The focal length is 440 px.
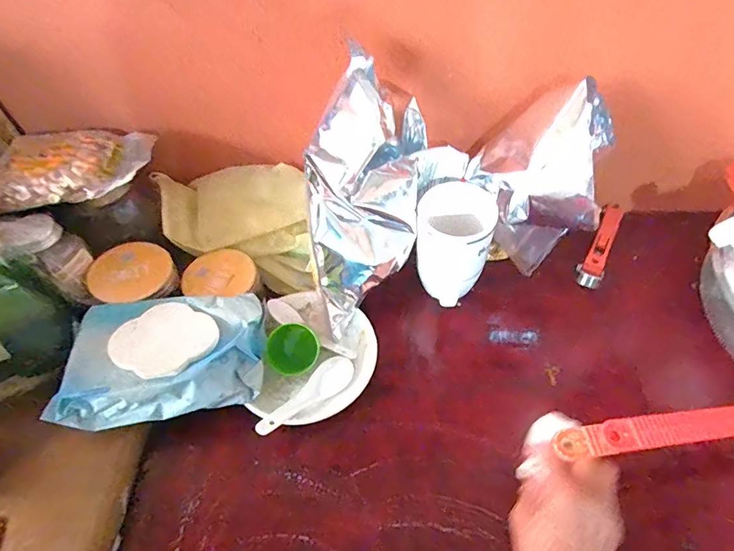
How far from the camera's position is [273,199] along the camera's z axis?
0.558m

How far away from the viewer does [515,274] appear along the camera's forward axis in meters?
0.568

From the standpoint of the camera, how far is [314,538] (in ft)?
1.325

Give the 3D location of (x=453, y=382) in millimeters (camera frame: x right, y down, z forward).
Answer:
(97, 119, 485)

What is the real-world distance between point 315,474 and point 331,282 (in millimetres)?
195

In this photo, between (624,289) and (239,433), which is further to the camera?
(624,289)

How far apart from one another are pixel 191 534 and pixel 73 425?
14.8cm

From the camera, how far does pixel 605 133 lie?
48.5cm

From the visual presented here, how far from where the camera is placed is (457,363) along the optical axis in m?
0.505

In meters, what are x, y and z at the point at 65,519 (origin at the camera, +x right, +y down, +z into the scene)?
(-0.266, 0.216, 0.413)

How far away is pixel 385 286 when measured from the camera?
566 millimetres

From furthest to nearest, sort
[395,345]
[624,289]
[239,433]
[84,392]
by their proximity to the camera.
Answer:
[624,289]
[395,345]
[239,433]
[84,392]

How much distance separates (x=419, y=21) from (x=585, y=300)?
0.382 metres

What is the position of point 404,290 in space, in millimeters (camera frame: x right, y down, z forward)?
(50, 20, 575)

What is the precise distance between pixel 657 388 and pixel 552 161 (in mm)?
285

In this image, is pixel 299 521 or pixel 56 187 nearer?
pixel 299 521

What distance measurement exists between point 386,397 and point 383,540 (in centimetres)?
13.0

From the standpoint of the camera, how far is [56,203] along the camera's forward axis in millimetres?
472

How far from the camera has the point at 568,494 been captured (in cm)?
35.3

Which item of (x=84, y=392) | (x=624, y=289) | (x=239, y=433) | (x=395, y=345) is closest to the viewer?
(x=84, y=392)

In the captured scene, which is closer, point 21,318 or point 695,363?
point 21,318

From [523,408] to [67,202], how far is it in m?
0.516

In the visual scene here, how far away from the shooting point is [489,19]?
0.435 m
